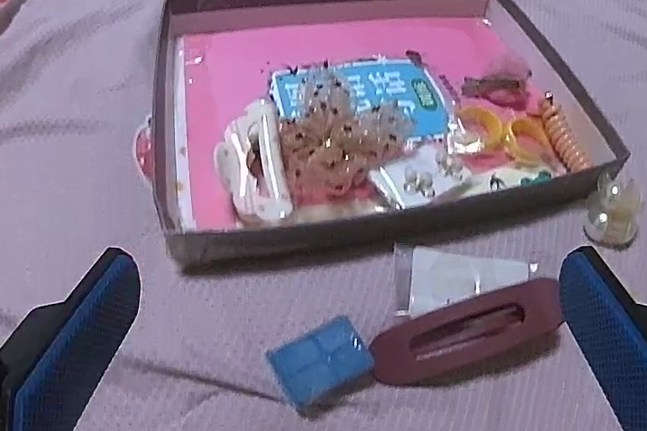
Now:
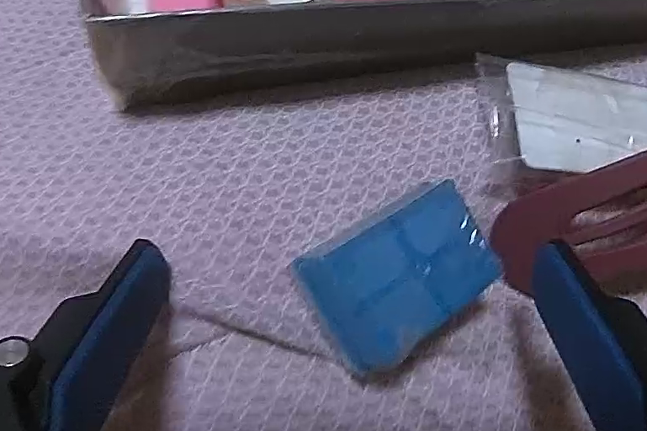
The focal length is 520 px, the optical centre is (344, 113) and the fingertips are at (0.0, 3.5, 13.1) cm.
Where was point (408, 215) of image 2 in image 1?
[322, 333]
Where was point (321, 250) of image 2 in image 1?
[278, 348]
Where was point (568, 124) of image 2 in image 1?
[444, 292]
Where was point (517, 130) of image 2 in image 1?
[409, 293]
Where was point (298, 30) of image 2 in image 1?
[277, 236]
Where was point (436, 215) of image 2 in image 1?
[335, 333]
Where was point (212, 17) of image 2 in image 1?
[229, 233]
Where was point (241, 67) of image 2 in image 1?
[248, 252]
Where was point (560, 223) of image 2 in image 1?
[405, 342]
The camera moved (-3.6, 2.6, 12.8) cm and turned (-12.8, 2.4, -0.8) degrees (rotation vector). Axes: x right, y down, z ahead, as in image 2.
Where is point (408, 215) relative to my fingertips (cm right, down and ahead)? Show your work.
In image 1: (322, 333)
Lens distortion: large, but it mostly cancels out here
Without the rotation = (322, 333) rotated by (12.8, -2.4, 0.8) degrees = (300, 206)
Disparity in x = 300 - 408 = -108 px
Pixels from centre = 300 - 344 = -44 px
Depth = (focal length * move right - pixels from centre * move ahead) / disparity = (520 * (-3.6) - (-44) * 12.8) / (-108) = (-1872 - (-563.2)) / (-108) = -1308.8 / (-108) = 12.1 cm
Right of the camera = (x - centre x) * depth / focal length = (408 - 344) * 12.1 / 520 = 1.5 cm
Down from the camera = (y - centre y) * depth / focal length = (215 - 113) * 12.1 / 520 = 2.4 cm
Offset = (right, down, depth) - fingertips = (1.5, 2.4, 12.1) - (0.0, 3.5, 13.1) = (1.5, -1.1, -1.0) cm
Between the fingers? maybe
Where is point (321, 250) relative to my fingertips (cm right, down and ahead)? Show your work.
In image 1: (278, 348)
Lens distortion: too large to triangulate
Depth: about 11.2 cm
Right of the camera = (x - centre x) * depth / focal length = (321 - 344) * 11.2 / 520 = -0.5 cm
Down from the camera = (y - centre y) * depth / focal length = (250 - 113) * 11.2 / 520 = 3.0 cm
Offset = (right, down, depth) - fingertips = (-0.5, 3.0, 11.2) - (0.0, 3.5, 13.1) = (-0.5, -0.5, -1.9) cm
Between the fingers? yes
